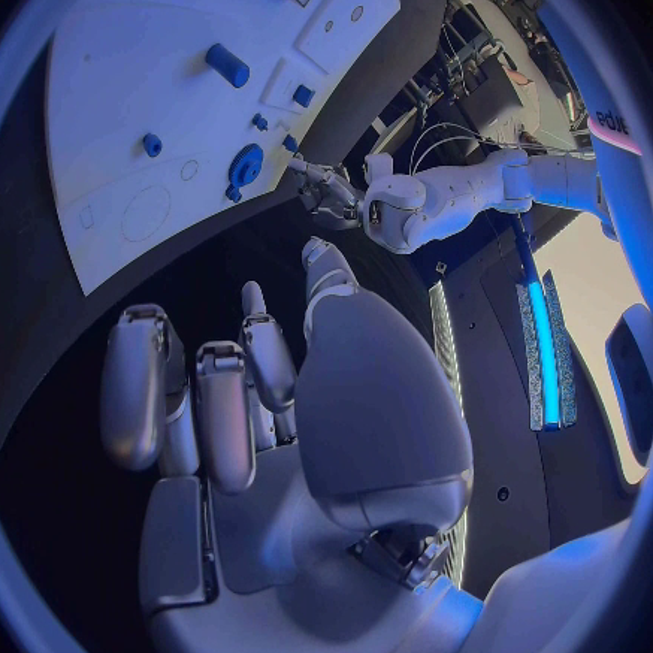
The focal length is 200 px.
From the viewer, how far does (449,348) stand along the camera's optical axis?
1809 mm

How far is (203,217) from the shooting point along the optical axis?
0.830 feet

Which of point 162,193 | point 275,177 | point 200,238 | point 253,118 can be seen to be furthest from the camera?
point 275,177

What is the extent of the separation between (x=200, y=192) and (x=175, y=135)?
0.331 ft

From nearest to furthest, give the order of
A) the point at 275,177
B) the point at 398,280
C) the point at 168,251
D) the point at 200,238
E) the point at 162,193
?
the point at 162,193 < the point at 168,251 < the point at 200,238 < the point at 275,177 < the point at 398,280

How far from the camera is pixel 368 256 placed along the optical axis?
1.709 meters

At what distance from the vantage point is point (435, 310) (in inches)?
91.97

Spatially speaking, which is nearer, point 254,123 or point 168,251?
point 254,123

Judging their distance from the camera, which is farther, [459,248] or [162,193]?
[459,248]

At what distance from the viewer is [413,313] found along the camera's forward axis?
6.505ft

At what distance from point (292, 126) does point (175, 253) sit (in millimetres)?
250

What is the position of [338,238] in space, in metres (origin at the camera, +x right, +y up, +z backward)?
(0.094, 0.528, -1.458)

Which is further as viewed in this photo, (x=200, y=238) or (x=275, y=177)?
(x=275, y=177)

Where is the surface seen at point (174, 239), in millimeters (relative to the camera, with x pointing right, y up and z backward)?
(-219, 102, -230)

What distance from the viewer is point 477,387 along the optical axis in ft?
4.361

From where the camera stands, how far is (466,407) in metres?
1.309

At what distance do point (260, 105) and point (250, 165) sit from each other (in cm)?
7.2

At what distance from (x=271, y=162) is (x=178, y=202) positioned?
18.5 cm

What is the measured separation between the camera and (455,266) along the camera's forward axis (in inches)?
95.72

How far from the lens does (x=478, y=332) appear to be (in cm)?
160.8

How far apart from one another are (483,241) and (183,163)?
3.197 metres

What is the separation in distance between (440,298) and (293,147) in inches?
102.24

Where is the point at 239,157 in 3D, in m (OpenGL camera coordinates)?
(-0.112, 0.182, -0.217)
